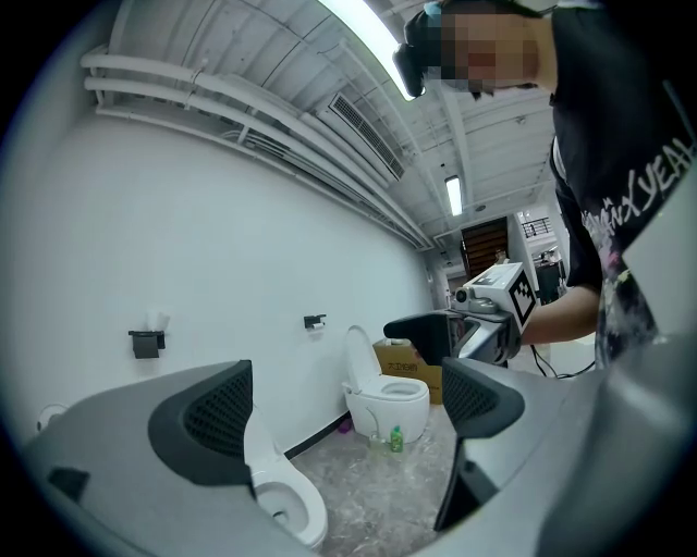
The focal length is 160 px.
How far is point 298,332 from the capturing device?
4.063 feet

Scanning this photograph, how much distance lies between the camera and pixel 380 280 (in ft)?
8.14

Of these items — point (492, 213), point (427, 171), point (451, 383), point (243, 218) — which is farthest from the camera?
point (492, 213)

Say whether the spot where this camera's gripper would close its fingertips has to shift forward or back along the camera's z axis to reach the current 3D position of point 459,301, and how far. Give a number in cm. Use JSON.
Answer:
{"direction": "forward", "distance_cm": 9.3}

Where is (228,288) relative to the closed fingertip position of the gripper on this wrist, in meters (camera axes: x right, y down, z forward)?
(-0.799, 0.005, 0.804)

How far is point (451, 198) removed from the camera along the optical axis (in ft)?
7.23

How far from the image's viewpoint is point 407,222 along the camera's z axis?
289.5 centimetres

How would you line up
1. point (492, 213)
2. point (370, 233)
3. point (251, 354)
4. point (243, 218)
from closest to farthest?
point (251, 354) → point (243, 218) → point (370, 233) → point (492, 213)

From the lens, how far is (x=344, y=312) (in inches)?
66.91

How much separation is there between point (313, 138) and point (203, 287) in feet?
4.70

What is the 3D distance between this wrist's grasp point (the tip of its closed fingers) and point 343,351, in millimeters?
1578

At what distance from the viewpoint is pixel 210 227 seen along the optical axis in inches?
34.78

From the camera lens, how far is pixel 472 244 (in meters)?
3.94

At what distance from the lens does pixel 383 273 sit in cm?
262.7

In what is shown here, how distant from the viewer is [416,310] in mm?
3505

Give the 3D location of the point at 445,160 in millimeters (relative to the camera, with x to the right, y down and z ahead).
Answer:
(1349, -1708, 1846)

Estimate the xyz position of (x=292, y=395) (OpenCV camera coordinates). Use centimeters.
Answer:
(-43.4, 85.7, 102.9)

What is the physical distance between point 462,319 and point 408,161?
8.251ft

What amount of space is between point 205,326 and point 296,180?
5.422 ft

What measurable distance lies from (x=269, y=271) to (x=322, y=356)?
840mm

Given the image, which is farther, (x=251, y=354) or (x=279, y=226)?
(x=279, y=226)

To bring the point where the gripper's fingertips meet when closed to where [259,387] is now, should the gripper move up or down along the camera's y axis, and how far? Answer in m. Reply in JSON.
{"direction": "down", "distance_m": 0.658}

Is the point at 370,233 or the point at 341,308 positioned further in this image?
the point at 370,233

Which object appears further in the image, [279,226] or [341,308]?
[341,308]

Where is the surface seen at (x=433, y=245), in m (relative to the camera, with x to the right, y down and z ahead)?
(2.425, -1.016, 4.471)

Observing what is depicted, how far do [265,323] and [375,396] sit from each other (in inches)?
37.08

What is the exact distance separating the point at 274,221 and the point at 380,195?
145.0cm
